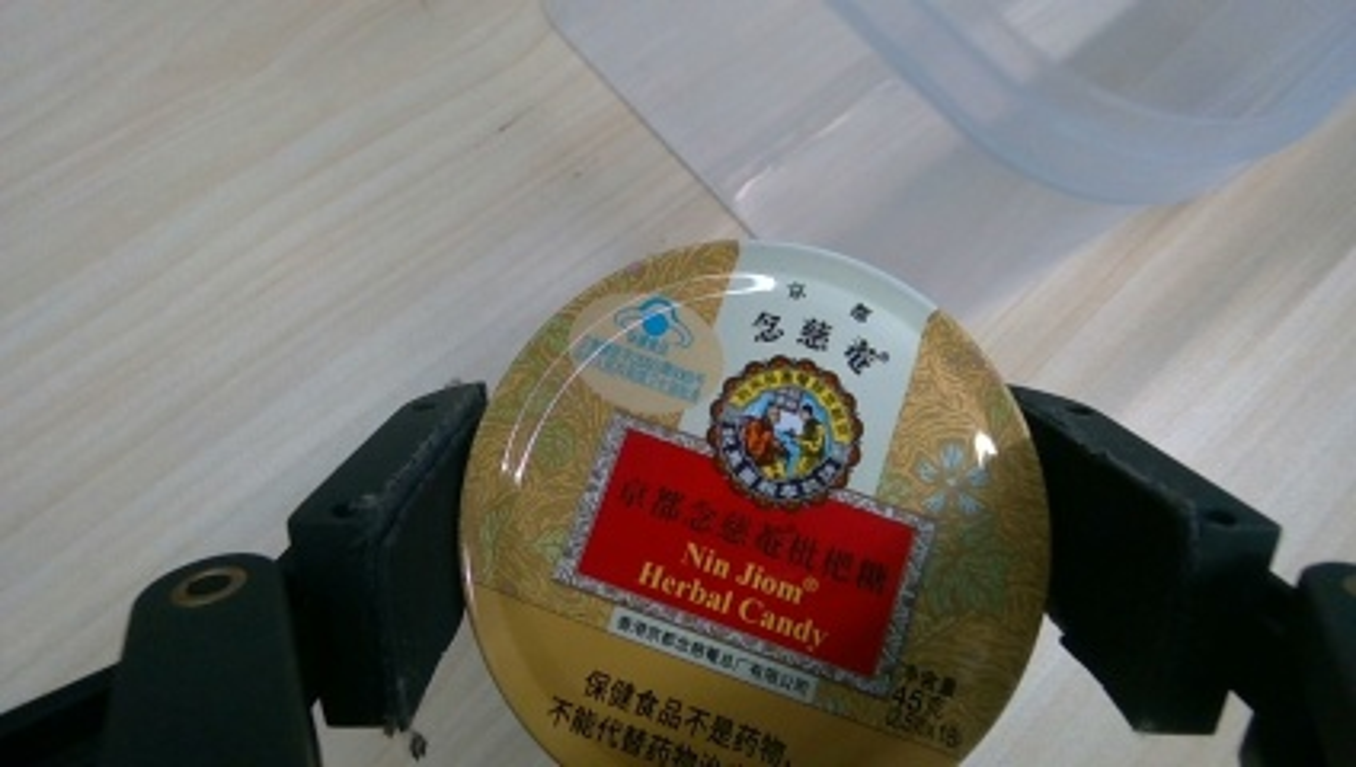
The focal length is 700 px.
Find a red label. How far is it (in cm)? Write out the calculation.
Location: (788, 576)
Edge pixels: (603, 501), (897, 599)
Span in the image = √((897 - 603)² + (599 - 501)²) = 310 px
True span ≈ 3.5 cm
Distance = focal length × true span / span in the image = 700 × 3.5 / 310 = 7.9 cm
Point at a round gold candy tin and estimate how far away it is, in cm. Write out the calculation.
Location: (756, 519)
Edge pixels: (465, 504), (1044, 504)
Span in the image = 1044 - 465 = 579 px
True span ≈ 6.6 cm
Distance = focal length × true span / span in the image = 700 × 6.6 / 579 = 8.0 cm
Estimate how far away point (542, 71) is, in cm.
20.9
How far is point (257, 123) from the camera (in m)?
0.197
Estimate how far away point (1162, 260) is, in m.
0.209
